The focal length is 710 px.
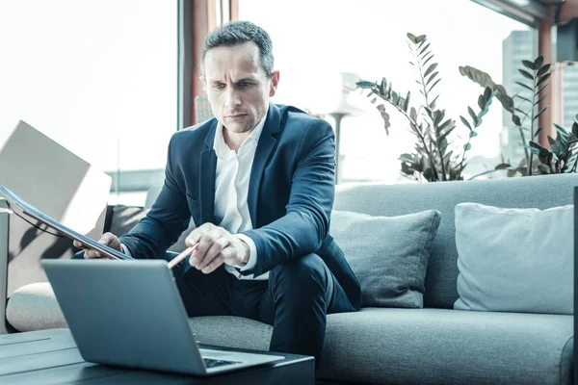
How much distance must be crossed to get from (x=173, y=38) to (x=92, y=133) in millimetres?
868

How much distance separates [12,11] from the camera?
3.57m

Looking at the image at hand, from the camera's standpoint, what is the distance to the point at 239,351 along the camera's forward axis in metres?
1.14

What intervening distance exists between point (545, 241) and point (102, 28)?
2.84 meters

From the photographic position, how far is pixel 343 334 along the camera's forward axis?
1.73 m

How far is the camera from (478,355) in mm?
1532

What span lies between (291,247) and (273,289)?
0.17m

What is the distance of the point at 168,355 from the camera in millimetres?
942

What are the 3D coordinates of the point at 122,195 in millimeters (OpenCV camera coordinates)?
(-942, 19, 4031)

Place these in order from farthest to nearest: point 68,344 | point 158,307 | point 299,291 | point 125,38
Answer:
point 125,38, point 299,291, point 68,344, point 158,307

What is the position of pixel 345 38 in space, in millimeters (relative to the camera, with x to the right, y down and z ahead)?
(381, -1046, 4809)

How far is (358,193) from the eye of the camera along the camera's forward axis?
2488 mm

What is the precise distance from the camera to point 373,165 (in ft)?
15.8

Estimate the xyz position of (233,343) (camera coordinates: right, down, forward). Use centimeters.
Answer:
(-14, 38, 177)

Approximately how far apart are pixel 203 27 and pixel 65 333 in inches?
126

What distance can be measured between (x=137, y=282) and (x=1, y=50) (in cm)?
301

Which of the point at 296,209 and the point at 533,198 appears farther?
the point at 533,198

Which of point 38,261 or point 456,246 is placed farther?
point 38,261

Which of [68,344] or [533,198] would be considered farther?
[533,198]

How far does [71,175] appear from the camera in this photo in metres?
3.08

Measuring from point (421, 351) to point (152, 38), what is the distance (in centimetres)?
308

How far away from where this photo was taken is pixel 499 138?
20.2ft

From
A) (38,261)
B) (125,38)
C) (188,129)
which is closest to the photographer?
(188,129)
